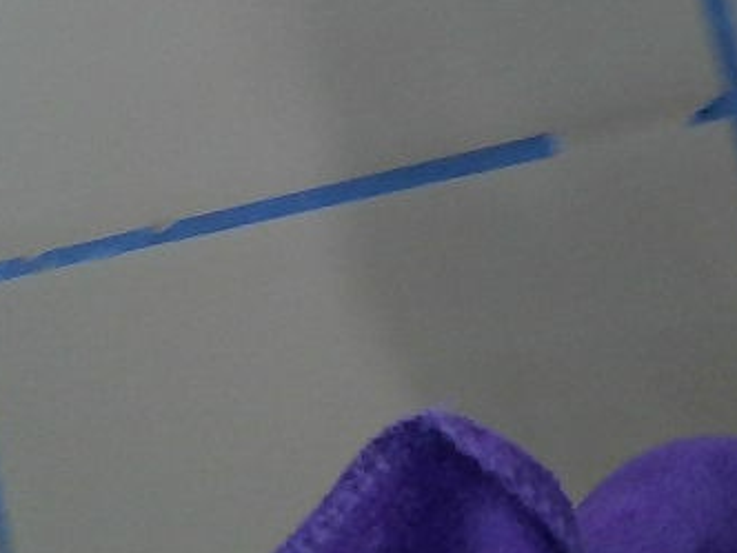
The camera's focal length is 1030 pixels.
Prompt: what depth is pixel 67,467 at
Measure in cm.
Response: 51.5 cm

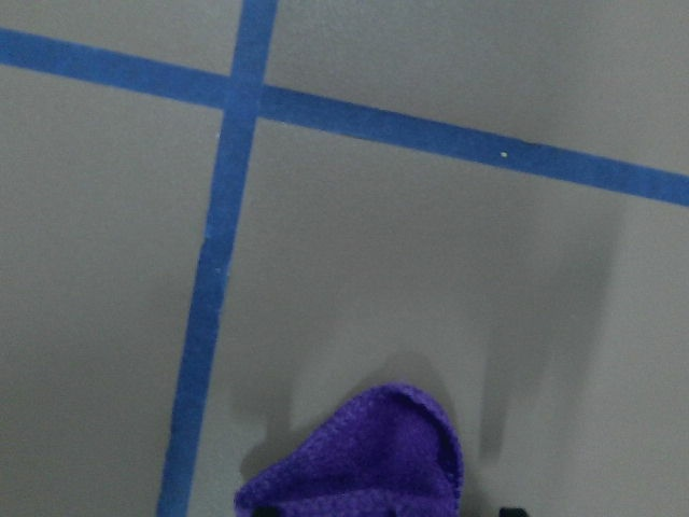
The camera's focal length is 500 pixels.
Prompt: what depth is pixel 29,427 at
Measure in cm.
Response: 15.9 cm

